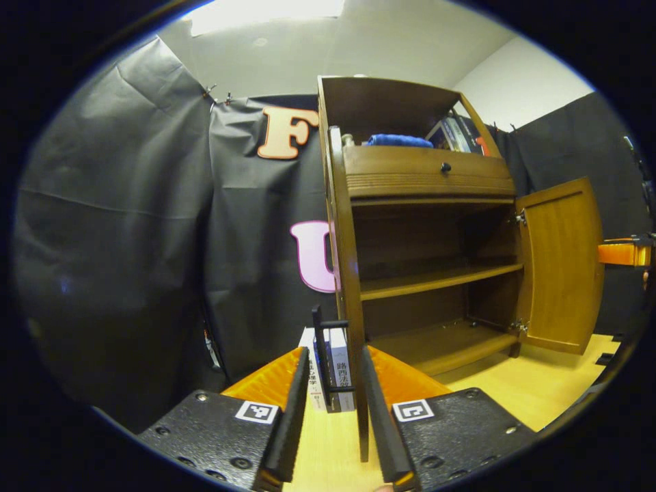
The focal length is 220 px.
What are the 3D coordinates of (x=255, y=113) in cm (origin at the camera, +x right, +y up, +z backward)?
(-32.2, 66.0, -75.1)

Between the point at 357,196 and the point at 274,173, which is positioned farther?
the point at 274,173

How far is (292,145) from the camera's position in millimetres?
807

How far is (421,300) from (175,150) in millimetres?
1019

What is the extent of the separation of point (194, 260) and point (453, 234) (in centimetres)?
87.8

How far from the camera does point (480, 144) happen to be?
55.3cm

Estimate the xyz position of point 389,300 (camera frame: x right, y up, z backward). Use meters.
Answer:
(0.219, -0.221, -0.739)

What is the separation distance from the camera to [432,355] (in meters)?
0.501

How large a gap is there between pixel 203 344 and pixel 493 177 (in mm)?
950

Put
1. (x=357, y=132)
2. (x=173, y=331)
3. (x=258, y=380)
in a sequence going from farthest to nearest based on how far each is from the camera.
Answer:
(x=357, y=132) → (x=173, y=331) → (x=258, y=380)

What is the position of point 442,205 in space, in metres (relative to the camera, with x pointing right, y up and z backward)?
(0.278, 0.114, -0.473)

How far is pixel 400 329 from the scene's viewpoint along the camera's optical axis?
736 mm

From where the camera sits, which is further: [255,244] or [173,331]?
[255,244]

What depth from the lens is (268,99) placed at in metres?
0.785

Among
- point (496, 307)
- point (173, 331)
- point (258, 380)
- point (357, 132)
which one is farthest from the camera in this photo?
point (357, 132)

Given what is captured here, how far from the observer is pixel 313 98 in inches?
34.27

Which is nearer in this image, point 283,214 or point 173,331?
point 173,331

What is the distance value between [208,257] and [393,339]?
678 mm

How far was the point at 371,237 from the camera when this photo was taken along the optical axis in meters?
0.737

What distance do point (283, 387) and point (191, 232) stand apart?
1.797 feet

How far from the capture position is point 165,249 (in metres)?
0.418

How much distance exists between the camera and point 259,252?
65.4cm

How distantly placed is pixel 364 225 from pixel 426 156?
0.356 meters
